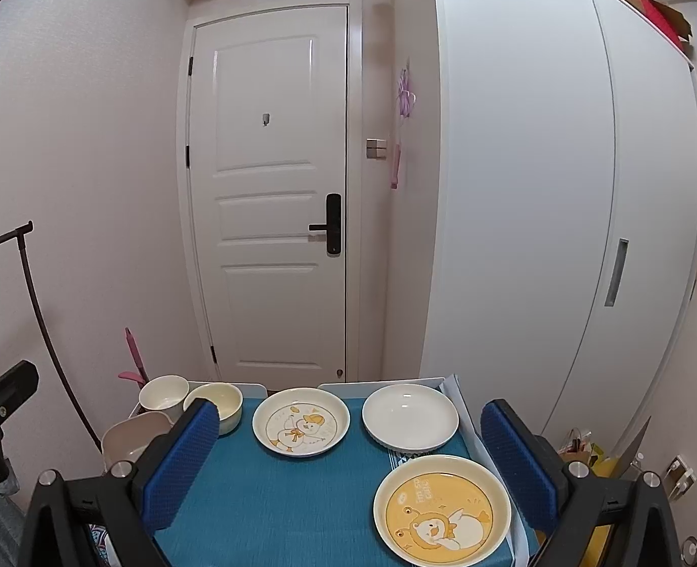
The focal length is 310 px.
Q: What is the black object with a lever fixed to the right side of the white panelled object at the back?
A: It is a door handle.
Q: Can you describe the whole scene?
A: Several plates and bowls sit on a blue surface, with two dark gripper arms with blue pads reaching in from the sides. Behind them are a closed white door, pale walls and a tall white cabinet.
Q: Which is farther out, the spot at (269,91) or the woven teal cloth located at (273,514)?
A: spot at (269,91)
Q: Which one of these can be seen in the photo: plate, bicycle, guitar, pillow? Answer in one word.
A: Plate
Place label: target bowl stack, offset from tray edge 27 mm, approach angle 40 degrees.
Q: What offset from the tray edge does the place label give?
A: 27 mm
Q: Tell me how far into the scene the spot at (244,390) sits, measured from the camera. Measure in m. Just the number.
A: 0.602
